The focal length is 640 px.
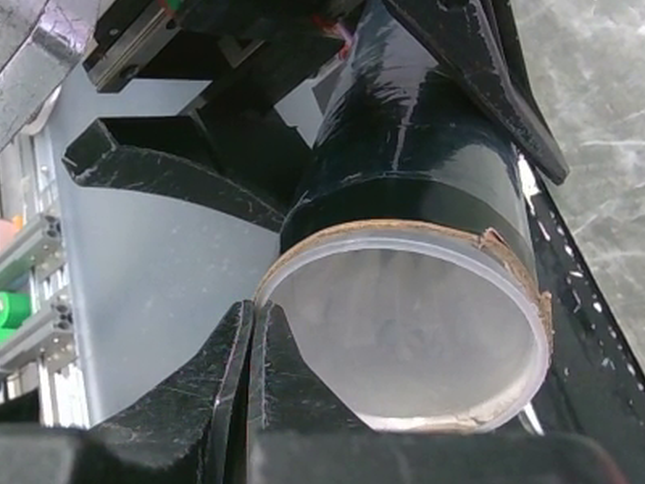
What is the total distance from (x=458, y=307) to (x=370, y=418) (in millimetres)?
37

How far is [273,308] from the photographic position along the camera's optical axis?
135 mm

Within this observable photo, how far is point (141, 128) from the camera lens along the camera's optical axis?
0.574ft

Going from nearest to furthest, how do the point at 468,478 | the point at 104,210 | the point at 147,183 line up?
1. the point at 468,478
2. the point at 147,183
3. the point at 104,210

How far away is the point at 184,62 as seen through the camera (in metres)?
0.191

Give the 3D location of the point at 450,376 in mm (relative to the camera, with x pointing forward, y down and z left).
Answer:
(159, 33, -31)

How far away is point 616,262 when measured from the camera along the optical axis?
38.3 cm

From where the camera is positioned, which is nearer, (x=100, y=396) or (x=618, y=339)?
(x=618, y=339)

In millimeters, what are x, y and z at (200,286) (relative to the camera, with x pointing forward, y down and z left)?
(585, 41, 114)

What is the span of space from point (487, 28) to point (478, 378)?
90mm

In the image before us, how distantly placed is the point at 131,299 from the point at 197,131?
0.485 meters

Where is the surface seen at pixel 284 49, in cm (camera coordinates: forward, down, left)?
(20.3, -6.2, 1.2)

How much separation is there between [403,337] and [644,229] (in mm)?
274

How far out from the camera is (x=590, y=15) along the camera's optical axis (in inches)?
16.48

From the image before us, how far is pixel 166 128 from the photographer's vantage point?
18.5 cm

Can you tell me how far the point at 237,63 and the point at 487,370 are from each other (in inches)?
4.62

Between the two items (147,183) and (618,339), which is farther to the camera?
(618,339)

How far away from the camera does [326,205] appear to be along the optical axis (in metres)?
0.146

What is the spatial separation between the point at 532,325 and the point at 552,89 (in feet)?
1.075

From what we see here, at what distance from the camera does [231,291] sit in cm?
55.9

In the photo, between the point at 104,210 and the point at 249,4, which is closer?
the point at 249,4

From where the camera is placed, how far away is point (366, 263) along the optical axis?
0.499 ft

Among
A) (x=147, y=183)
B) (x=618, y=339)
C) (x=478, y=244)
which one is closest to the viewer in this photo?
(x=478, y=244)
